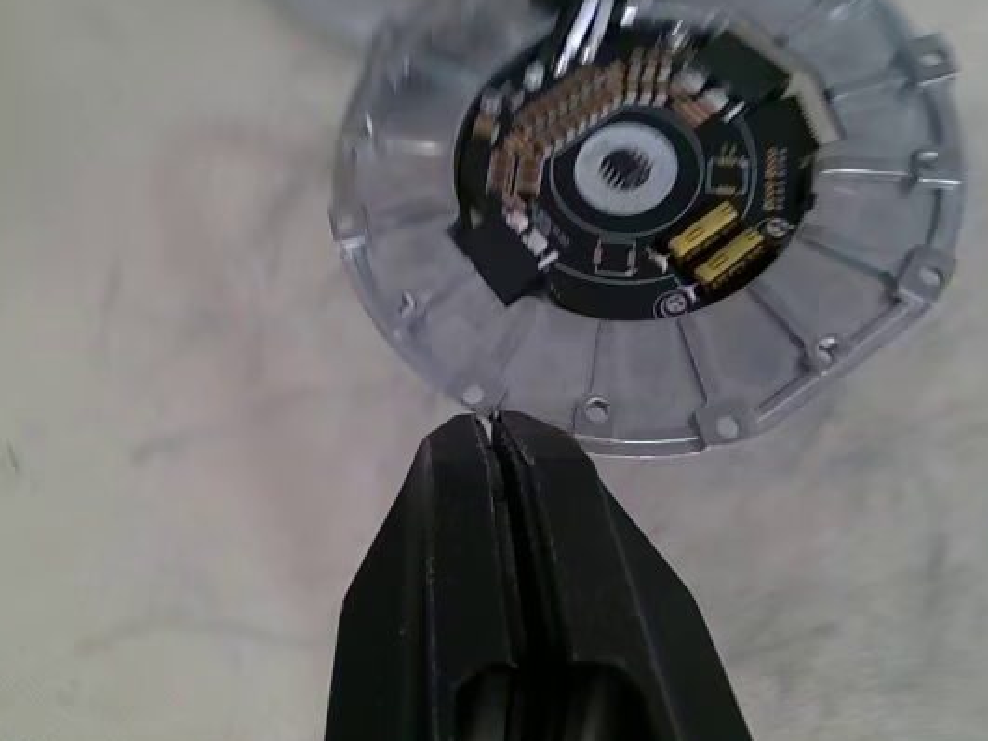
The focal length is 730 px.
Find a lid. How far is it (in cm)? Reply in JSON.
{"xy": [654, 183], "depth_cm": 12.7}
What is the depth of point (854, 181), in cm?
11.5
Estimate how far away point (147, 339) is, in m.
0.156
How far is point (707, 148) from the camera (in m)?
0.126
